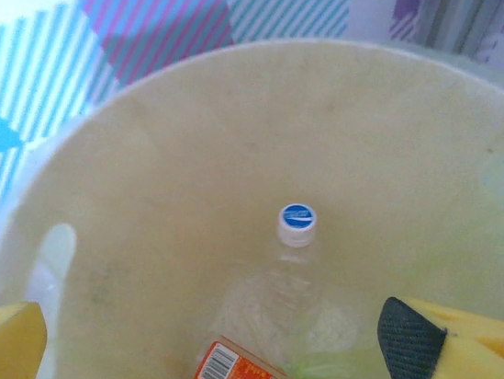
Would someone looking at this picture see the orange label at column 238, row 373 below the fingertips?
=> yes
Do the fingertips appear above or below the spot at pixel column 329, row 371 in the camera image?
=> above
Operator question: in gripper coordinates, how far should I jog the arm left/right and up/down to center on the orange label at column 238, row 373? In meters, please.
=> 0.028 meters to the right, 0.235 meters down
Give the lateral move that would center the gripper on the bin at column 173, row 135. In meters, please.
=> 0.024 meters to the left
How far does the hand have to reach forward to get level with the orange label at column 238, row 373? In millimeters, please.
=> 154 millimeters
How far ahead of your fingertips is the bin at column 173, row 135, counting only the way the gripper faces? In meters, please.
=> 0.162 meters
